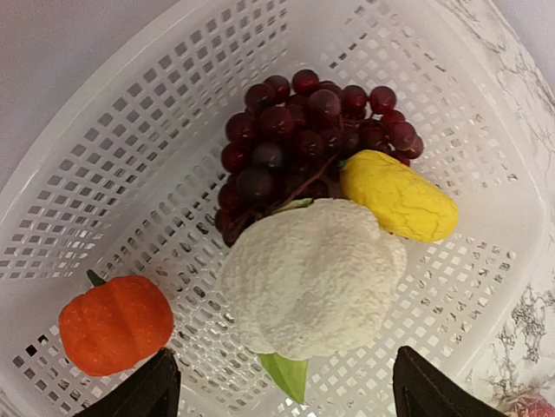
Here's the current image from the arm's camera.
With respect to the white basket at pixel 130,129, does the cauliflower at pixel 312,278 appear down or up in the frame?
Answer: Down
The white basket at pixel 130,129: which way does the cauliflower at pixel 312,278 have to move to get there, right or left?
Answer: Left
